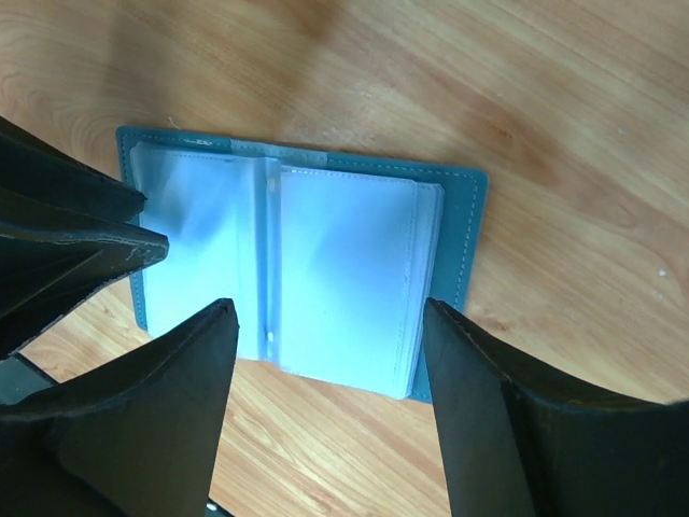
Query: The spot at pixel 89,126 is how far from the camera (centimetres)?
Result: 20.6
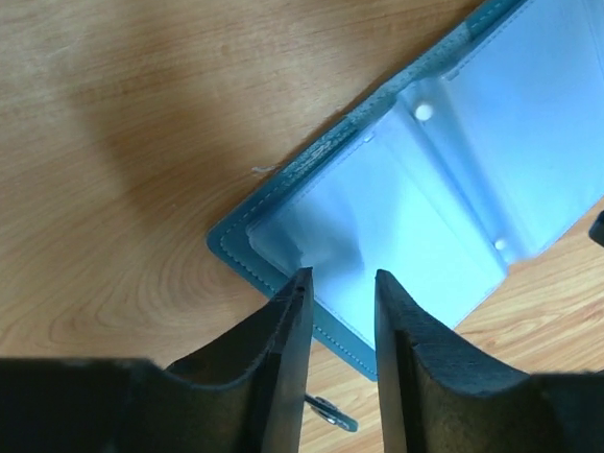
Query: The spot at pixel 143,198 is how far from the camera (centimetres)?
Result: 12.9
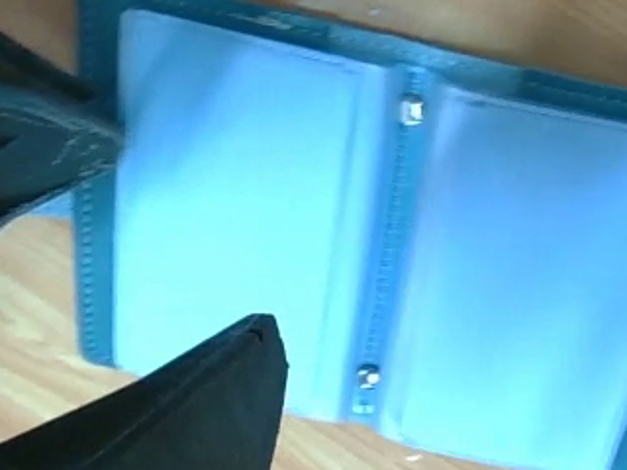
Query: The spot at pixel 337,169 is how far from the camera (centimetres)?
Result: 19.0
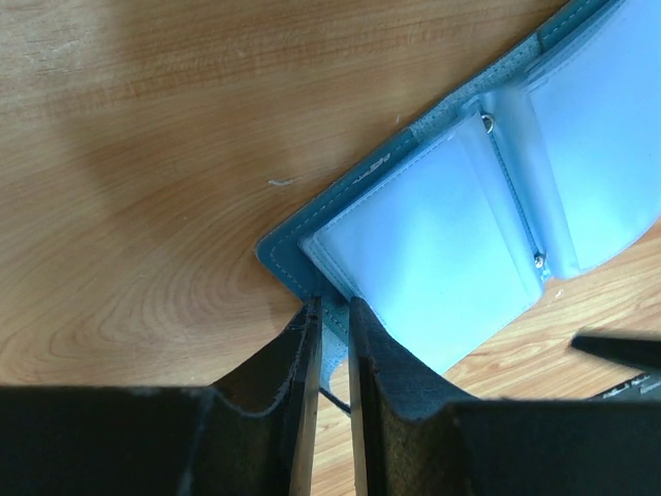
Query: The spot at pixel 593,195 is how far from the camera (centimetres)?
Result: 15.5
